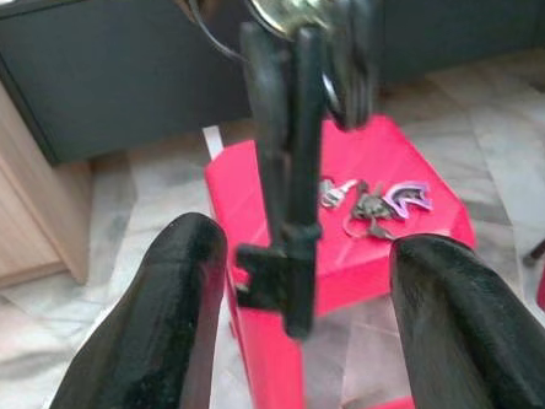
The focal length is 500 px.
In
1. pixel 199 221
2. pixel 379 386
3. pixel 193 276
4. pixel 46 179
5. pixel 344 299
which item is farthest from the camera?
pixel 46 179

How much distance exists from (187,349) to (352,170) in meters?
0.57

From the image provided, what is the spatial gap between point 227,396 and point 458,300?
88.3cm

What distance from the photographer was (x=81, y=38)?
0.94 metres

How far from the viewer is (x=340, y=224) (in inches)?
21.64

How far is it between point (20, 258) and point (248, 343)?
0.69m

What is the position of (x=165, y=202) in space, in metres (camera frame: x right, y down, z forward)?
(-0.283, -0.006, 1.310)

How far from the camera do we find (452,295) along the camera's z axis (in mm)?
74

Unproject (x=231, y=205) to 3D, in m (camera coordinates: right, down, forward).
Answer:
(-0.050, 0.002, 0.601)

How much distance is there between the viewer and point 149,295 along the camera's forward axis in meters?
0.07

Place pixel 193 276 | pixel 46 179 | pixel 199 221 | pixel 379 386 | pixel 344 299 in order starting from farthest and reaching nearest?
pixel 46 179
pixel 379 386
pixel 344 299
pixel 199 221
pixel 193 276

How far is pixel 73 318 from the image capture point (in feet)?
3.48

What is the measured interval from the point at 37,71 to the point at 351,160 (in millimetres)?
679

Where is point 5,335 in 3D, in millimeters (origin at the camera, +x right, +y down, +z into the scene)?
(-573, 282, 1051)

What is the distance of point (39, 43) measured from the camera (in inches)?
36.80

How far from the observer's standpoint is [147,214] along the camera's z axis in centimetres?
128.5

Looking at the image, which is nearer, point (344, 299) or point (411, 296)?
point (411, 296)

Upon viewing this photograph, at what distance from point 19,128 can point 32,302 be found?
395 millimetres

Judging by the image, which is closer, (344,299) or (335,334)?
(344,299)

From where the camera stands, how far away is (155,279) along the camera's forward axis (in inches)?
2.90

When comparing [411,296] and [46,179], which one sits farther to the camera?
[46,179]

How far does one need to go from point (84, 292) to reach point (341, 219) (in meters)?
0.77

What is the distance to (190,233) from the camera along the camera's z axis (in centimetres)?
9.0
